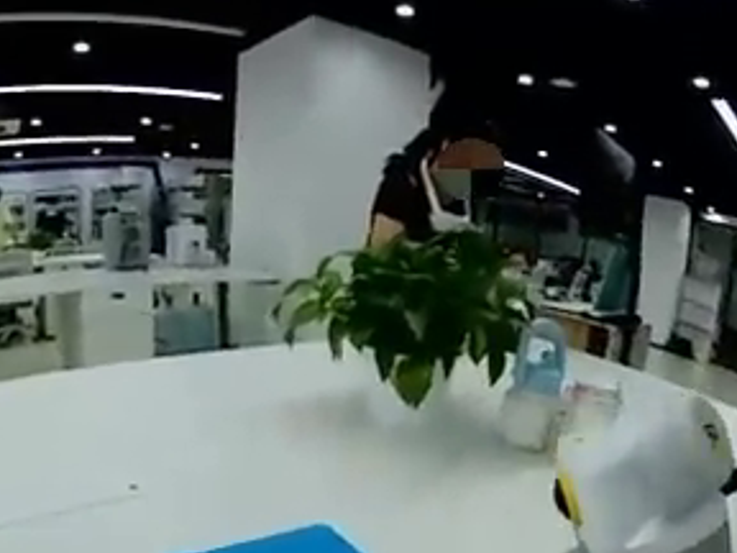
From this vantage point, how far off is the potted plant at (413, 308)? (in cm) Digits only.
74.9
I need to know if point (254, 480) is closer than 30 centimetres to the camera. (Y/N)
N
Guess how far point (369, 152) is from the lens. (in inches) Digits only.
126.6
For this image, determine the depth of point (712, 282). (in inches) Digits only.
188.4
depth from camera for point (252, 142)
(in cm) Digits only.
353.6
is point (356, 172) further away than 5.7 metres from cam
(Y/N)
N
